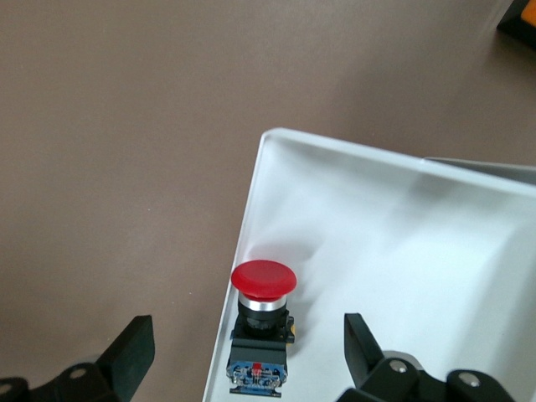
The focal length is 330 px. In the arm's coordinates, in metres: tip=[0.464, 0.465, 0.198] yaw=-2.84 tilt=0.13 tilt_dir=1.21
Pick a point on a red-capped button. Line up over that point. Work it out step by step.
Red-capped button: at (261, 318)
Going straight down, the gripper lands at: (253, 298)
Offset right in the image: about 0.004 m
Offset up in the image: about -0.014 m
Image right, in the arm's axes = (cos(yaw), sin(yaw)) = (cos(-2.84), sin(-2.84)) = (-0.955, -0.297)
Image up, in the arm's axes = (-sin(yaw), cos(yaw)) = (0.297, -0.955)
Move = offset right * image right + offset up * image up = 0.004 * (-0.955, -0.297) + (-0.014) * (0.297, -0.955) = (-0.008, 0.012) m
New position = tip + move = (0.464, 0.465) + (-0.008, 0.012) = (0.456, 0.477) m
Length of the move = sqrt((-0.008)^2 + 0.012^2) = 0.014 m
Lined up before the move (within 0.02 m)? 0.014 < 0.02, so yes
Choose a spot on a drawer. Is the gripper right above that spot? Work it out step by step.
Drawer: at (418, 251)
Going straight down, the gripper lands at: (253, 298)
Offset right in the image: about 0.102 m
Offset up in the image: about 0.018 m
Image right, in the arm's axes = (cos(yaw), sin(yaw)) = (cos(-2.84), sin(-2.84)) = (-0.955, -0.297)
Image up, in the arm's axes = (-sin(yaw), cos(yaw)) = (0.297, -0.955)
Move = offset right * image right + offset up * image up = 0.102 * (-0.955, -0.297) + 0.018 * (0.297, -0.955) = (-0.092, -0.047) m
New position = tip + move = (0.464, 0.465) + (-0.092, -0.047) = (0.372, 0.418) m
Length of the move = sqrt((-0.092)^2 + (-0.047)^2) = 0.103 m
Lined up (within 0.02 m)? 0.103 >= 0.02, so no
